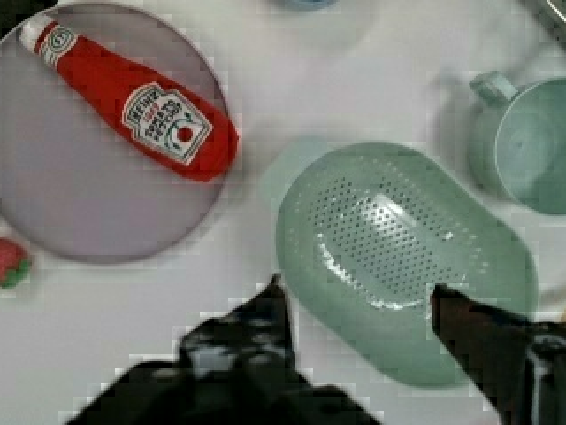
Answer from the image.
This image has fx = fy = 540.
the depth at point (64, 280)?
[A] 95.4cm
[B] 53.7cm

[B]

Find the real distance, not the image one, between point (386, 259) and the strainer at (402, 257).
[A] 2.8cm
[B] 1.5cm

[B]

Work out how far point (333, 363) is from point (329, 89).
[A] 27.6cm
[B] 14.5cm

[A]

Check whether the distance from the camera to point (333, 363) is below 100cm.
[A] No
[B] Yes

[B]

